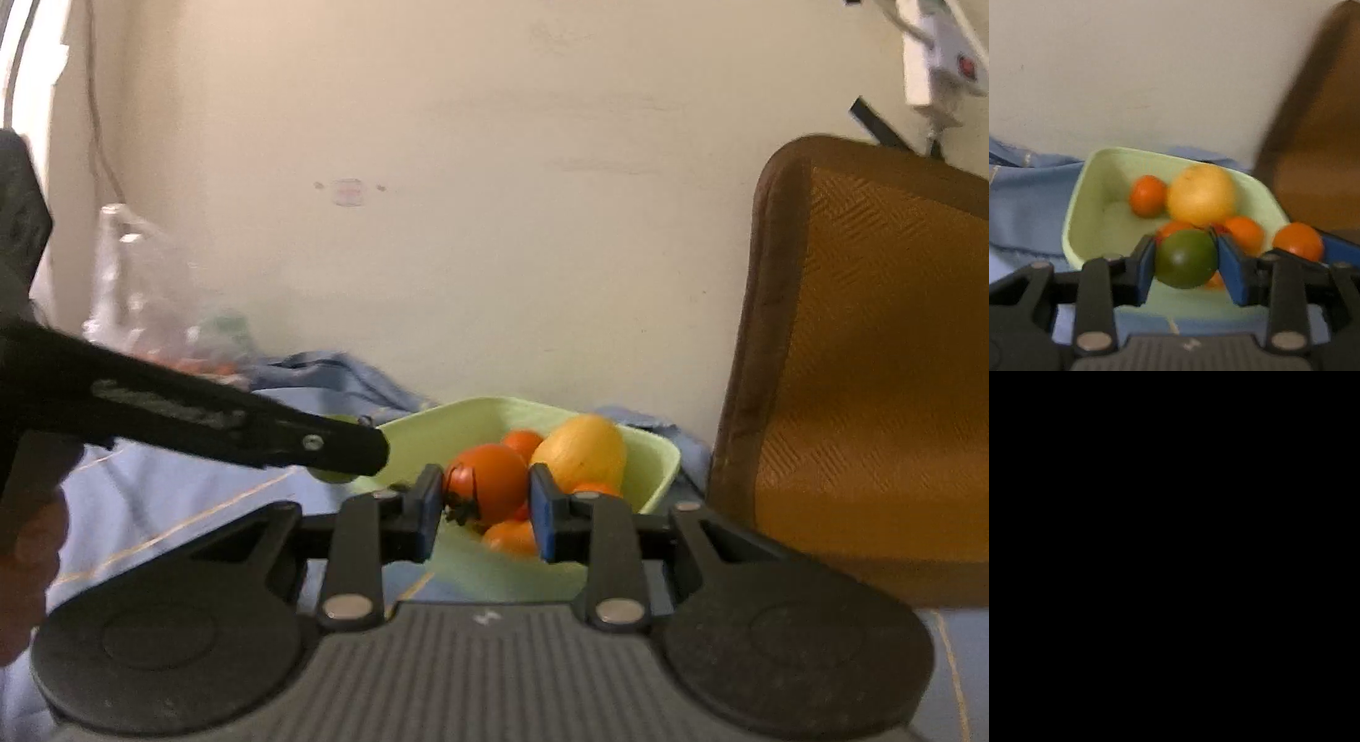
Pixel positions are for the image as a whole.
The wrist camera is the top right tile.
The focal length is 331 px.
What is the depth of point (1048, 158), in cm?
31.5
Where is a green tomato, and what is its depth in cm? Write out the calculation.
Position in the image: (1185, 259)
Edges: (1186, 229), (1186, 289)
Size in pixels = 289 − 229 = 60 px
Actual size ≈ 2.8 cm
Distance from the camera = focal length × actual size / size in pixels = 331 × 2.8 / 60 = 15.4 cm
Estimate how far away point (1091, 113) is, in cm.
31.5
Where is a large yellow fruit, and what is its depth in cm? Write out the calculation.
Position in the image: (1202, 194)
Edges: (1166, 193), (1238, 197)
Size in pixels = √((1238 − 1166)² + (197 − 193)²) = 72 px
Actual size ≈ 6.5 cm
Distance from the camera = focal length × actual size / size in pixels = 331 × 6.5 / 72 = 29.9 cm
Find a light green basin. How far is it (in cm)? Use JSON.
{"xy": [1085, 189], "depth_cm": 24.9}
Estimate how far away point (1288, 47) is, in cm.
34.0
